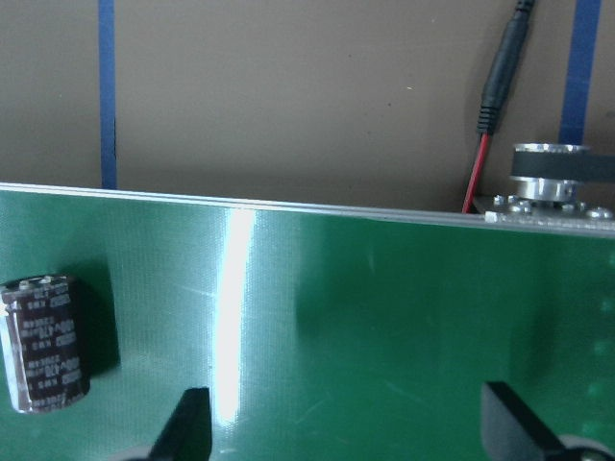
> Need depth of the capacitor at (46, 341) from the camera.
Estimated at 184 millimetres.
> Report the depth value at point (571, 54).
Maybe 196 millimetres.
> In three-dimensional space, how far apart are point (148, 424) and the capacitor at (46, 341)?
The distance is about 60 millimetres.
